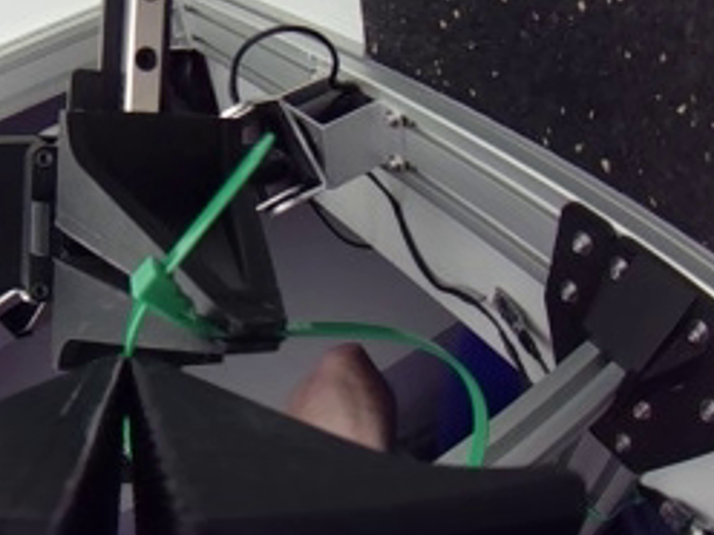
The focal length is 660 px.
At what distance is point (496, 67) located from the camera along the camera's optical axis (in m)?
0.40

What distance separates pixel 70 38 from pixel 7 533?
76.9 cm

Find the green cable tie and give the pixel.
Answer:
(154, 283)

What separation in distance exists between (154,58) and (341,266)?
1.65m

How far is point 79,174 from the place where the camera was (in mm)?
140

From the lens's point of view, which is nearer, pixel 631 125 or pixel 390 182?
pixel 631 125

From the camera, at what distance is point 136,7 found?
0.526 ft

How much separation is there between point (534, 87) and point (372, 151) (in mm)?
154

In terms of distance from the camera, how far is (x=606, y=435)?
41.9cm

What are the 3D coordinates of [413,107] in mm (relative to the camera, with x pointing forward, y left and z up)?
(460, -43, 111)

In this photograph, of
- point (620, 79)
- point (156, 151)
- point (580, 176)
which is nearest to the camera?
point (156, 151)

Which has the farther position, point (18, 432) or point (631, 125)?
point (631, 125)

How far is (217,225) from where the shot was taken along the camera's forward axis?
0.448ft

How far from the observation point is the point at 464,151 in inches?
17.27

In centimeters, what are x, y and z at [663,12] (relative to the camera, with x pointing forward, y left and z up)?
(28.3, -16.1, 11.4)

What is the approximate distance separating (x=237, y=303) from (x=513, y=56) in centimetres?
32.8

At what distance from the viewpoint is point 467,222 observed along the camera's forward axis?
47.4 centimetres

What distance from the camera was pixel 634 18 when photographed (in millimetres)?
300
